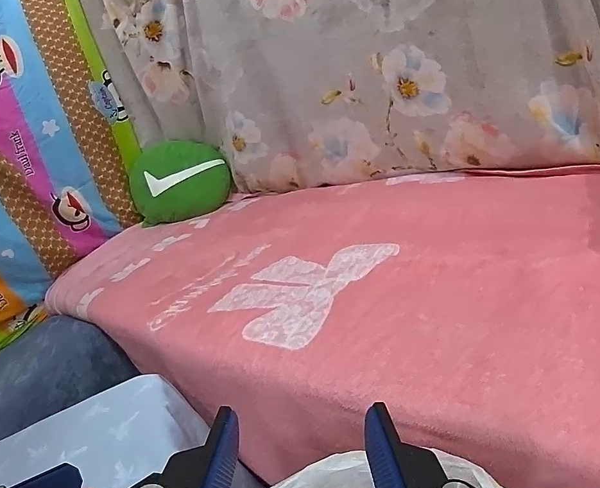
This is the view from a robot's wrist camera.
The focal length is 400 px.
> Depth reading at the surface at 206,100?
Estimated at 47.6 in.
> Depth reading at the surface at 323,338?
Estimated at 17.5 in.
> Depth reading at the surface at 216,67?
Estimated at 43.5 in.
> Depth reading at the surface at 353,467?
Estimated at 11.6 in.
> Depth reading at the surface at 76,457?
Estimated at 16.0 in.
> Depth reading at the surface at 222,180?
Estimated at 52.4 in.
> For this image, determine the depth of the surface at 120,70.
About 47.3 in from the camera.
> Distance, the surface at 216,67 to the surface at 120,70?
Around 15.4 in.
